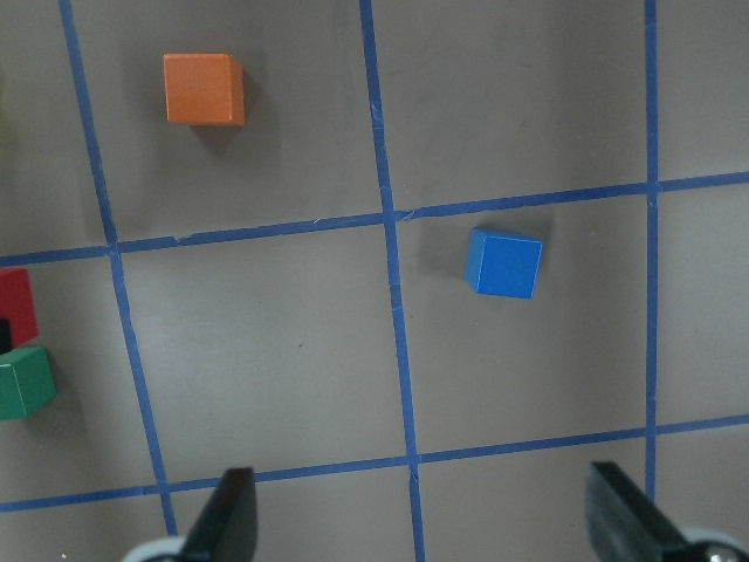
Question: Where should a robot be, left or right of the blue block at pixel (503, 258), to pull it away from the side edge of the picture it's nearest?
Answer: Left.

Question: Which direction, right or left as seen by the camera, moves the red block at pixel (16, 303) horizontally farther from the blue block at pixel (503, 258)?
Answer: Left.

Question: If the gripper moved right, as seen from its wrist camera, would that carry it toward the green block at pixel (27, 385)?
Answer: No.

